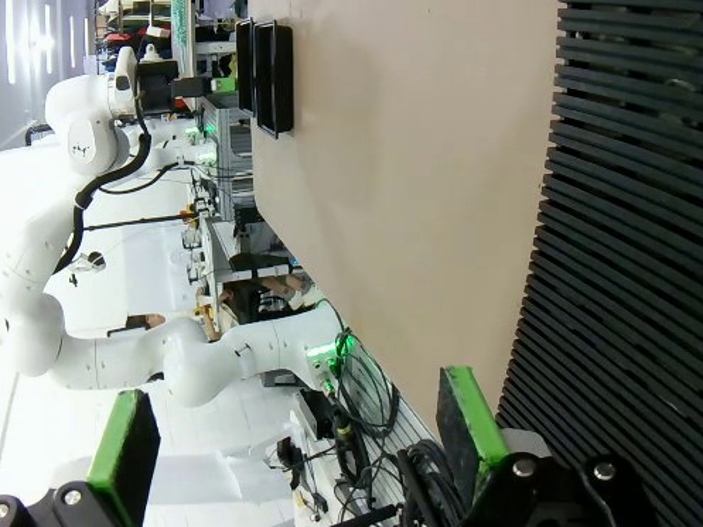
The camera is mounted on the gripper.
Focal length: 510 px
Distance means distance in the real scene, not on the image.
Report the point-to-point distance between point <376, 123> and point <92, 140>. 51.5 centimetres.
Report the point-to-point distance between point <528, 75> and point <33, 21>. 620.1 centimetres.
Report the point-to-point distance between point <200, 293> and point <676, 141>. 272.2 centimetres.
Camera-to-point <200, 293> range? 272.3 centimetres.
